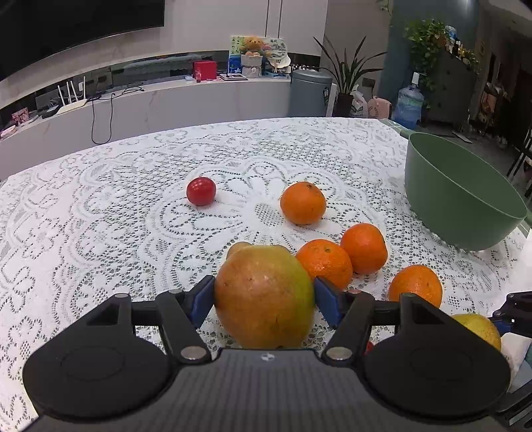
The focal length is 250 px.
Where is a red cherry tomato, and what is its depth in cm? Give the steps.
Pixel: (202, 188)
Endpoints: (201, 177), (201, 205)
Apparent span = 205 - 177 = 28 px
Actual span: about 3.1 cm
Distance = focal length * actual span / apparent span = 250 * 3.1 / 28 = 27.7 cm
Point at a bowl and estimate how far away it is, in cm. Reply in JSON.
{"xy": [459, 195], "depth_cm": 18.7}
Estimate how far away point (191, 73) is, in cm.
141.4
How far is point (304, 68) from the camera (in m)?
1.616
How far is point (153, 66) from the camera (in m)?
1.258
